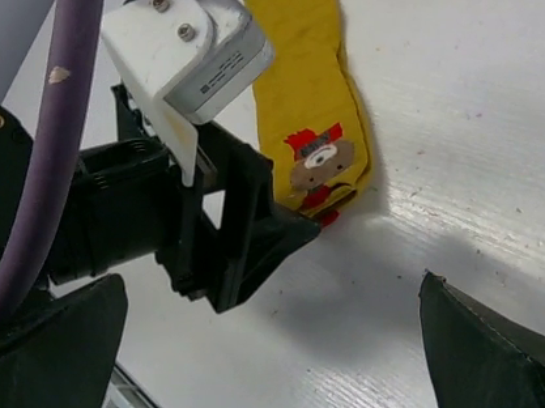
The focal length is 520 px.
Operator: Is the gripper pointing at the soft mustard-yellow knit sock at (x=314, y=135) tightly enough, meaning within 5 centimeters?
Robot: No
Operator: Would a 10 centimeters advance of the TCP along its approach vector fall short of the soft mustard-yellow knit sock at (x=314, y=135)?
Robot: Yes
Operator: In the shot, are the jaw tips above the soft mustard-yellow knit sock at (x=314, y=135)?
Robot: No
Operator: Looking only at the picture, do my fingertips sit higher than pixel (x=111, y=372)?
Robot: Yes
